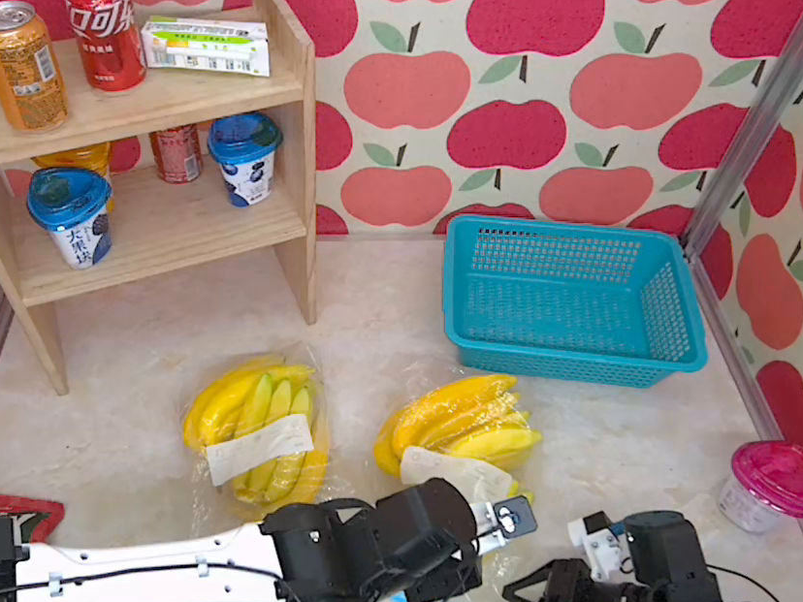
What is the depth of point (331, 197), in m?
1.209
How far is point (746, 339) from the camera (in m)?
1.132
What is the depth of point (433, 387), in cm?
98.0
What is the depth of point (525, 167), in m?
1.174
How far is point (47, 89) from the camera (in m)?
0.701
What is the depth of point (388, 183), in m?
1.186
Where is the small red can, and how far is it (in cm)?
(177, 149), 95.1 cm
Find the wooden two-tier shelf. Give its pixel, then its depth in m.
(100, 142), 0.748 m
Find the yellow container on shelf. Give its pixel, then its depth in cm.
(96, 157), 89.2 cm
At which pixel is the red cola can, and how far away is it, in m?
(100, 5), 0.703 m
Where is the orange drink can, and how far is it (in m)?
(18, 51), 0.659 m
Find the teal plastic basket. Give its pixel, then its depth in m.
(605, 306), 1.301 m
